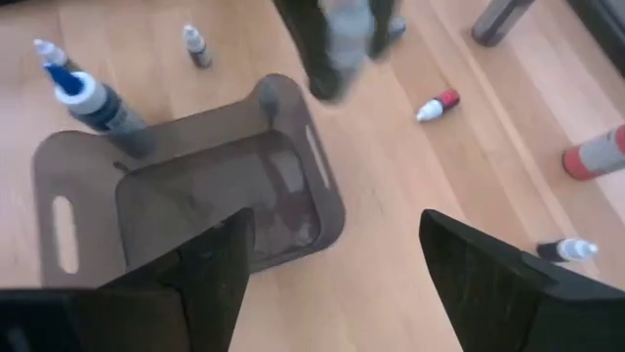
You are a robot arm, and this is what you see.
> If the robot grabbed the white cap near <49, 50> when it meant to grab the small bottle near <193, 39>, did it err to the left or right?
left
> After swapping the positions of the white cap near <49, 50> and the small bottle near <193, 39> in an editor, which side of the small bottle near <193, 39> is the white cap near <49, 50> on, right or left?
right
